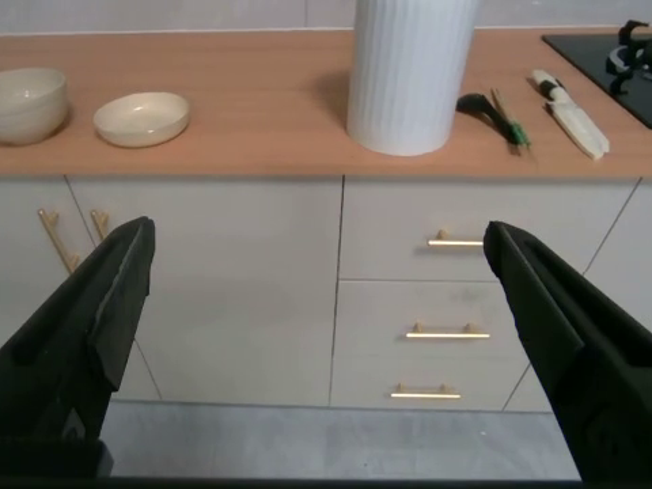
camera proximity the spot at column 182, row 462 vs the spot at column 462, row 148 = the spot at column 462, row 148
3D distance between the spot at column 234, row 82 and the spot at column 436, row 317 = 530 mm
distance to the spot at column 179, row 381 minus distance to the spot at column 436, row 317 = 159 mm
the spot at column 237, row 71 observed depth = 782 mm
the spot at column 462, row 148 distance from the spot at column 133, row 401 = 988 mm
the spot at column 234, row 82 distance from viewpoint = 741 mm
range to the spot at column 133, row 401 = 1092 mm
